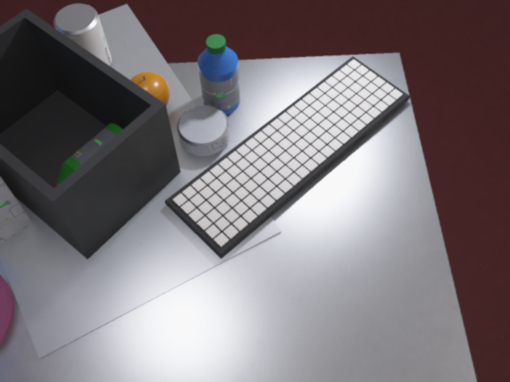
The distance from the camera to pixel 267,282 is 864 mm.
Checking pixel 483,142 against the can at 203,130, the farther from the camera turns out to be pixel 483,142.
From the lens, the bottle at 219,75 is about 941 mm away.
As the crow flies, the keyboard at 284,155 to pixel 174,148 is 178 mm.
